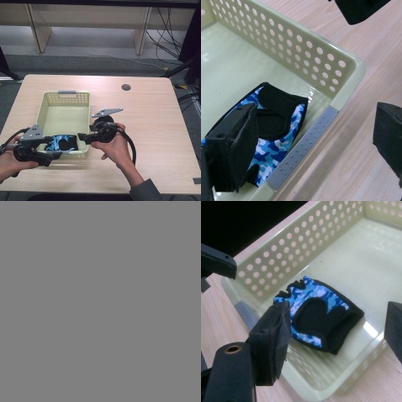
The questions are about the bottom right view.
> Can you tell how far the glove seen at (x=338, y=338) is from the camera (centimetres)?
Close to 21 cm.
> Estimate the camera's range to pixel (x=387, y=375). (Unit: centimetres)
Roughly 19 cm from the viewpoint.
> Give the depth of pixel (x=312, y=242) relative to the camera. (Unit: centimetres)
Roughly 31 cm.
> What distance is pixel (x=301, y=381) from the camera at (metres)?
Approximately 0.14 m.
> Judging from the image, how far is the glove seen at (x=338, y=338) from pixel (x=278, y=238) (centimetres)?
~17 cm
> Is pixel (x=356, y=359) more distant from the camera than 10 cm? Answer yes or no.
yes
